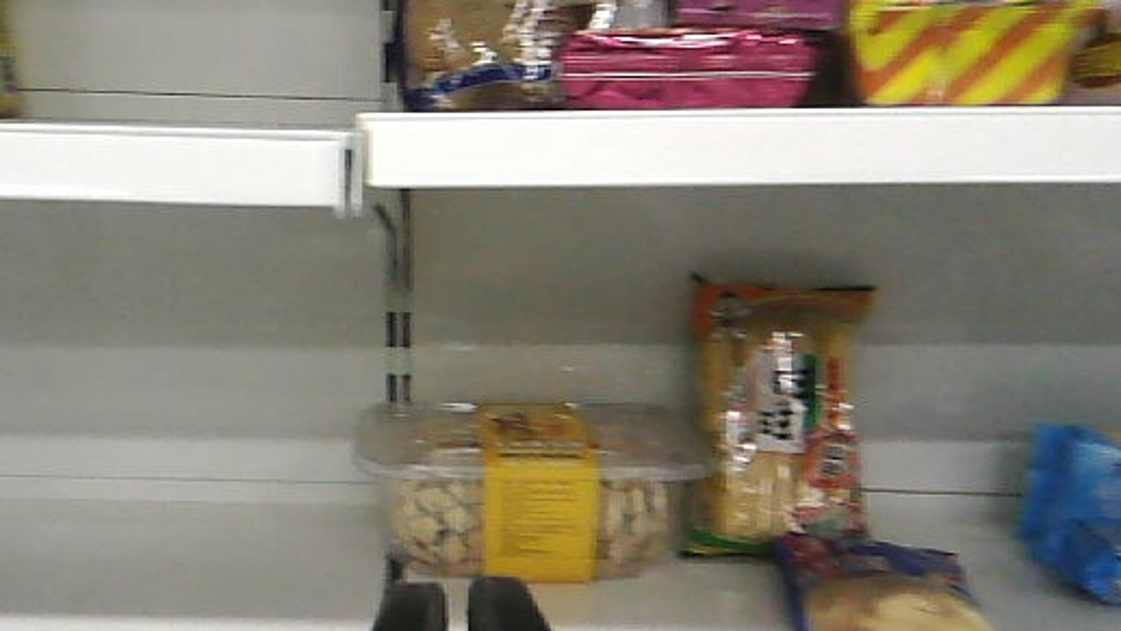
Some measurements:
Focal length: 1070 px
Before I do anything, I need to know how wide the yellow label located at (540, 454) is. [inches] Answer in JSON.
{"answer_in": 2.9}

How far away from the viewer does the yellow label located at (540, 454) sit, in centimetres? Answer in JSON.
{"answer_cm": 69.4}

